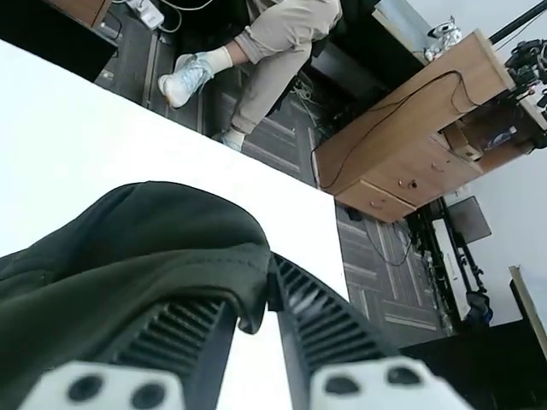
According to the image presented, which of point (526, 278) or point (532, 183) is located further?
point (532, 183)

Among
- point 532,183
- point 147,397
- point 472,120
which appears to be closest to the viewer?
point 147,397

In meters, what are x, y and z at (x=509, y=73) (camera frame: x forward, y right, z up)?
(1.638, 0.970, 0.558)

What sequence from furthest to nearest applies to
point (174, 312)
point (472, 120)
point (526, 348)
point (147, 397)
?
point (472, 120) → point (526, 348) → point (174, 312) → point (147, 397)

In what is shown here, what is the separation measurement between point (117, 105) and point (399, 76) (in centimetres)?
200.8

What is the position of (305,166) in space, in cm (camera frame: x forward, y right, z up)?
(205.5, 13.1, 20.5)

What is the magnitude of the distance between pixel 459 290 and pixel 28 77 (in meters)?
2.633

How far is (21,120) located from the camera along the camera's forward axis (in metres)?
0.354

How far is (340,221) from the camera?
213.3cm

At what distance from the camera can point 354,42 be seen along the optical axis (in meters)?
2.073

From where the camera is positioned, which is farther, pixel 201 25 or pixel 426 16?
pixel 426 16

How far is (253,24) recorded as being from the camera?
1.276 meters

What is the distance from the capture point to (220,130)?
1.642m

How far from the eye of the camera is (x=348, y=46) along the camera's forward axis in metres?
2.107

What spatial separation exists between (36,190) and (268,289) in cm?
30.0

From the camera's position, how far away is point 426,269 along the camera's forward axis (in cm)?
255.0

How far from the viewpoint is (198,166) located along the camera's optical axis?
47.0cm

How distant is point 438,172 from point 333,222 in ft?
5.332

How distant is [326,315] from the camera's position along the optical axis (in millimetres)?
100

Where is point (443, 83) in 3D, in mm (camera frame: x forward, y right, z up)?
(1755, 735, 554)

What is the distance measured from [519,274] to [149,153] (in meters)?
1.232

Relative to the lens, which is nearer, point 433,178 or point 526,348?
point 526,348
